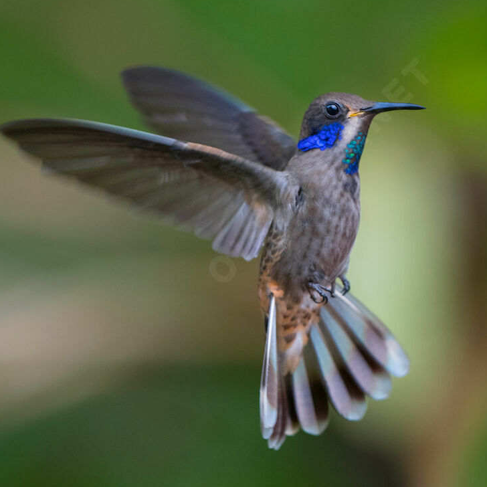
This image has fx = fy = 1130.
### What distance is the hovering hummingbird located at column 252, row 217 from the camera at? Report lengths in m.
Seen from the camera, the hovering hummingbird located at column 252, row 217 lies at a depth of 0.290 meters.

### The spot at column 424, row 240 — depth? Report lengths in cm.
In camera coordinates, the spot at column 424, row 240 has a depth of 41.9 centimeters.

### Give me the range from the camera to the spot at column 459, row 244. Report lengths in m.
Along the camera's viewing axis, the spot at column 459, row 244 is 0.434 meters out.

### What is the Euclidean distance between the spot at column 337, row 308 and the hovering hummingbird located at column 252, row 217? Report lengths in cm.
The distance separating the spot at column 337, row 308 and the hovering hummingbird located at column 252, row 217 is roughly 7.3 centimeters.

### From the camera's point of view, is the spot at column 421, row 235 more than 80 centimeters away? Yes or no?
No.

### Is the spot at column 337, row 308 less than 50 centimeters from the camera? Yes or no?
Yes.

